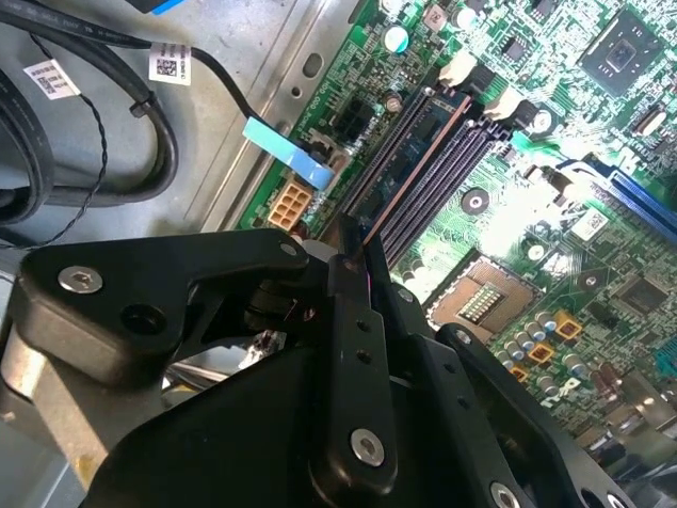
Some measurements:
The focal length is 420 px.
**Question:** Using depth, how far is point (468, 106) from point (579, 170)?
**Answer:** 0.051 m

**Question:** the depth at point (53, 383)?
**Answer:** 0.065 m

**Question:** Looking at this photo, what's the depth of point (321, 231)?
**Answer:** 0.177 m

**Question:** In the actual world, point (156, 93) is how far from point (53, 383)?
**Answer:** 0.133 m

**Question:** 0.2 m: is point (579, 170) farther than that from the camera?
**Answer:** no

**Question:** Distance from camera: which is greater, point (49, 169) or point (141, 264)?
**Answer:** point (49, 169)

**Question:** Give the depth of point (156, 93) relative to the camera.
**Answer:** 0.164 m

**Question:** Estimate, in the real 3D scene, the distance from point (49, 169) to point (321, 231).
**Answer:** 0.104 m

